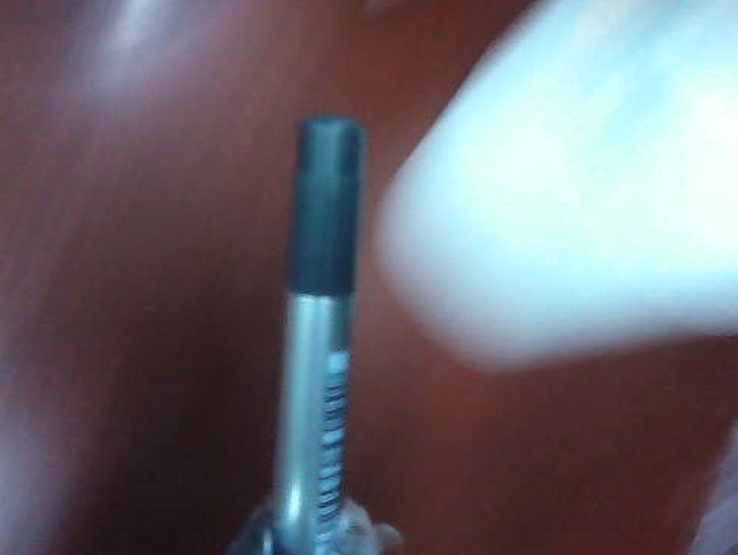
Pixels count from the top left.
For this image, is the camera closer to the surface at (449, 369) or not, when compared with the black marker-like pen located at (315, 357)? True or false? false
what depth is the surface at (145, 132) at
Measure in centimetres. 18.9 cm
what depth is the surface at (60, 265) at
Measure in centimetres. 17.9 cm
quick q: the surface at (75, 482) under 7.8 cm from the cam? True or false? false
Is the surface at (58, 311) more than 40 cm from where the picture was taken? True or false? false
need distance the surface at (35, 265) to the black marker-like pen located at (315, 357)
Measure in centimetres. 11.7 cm
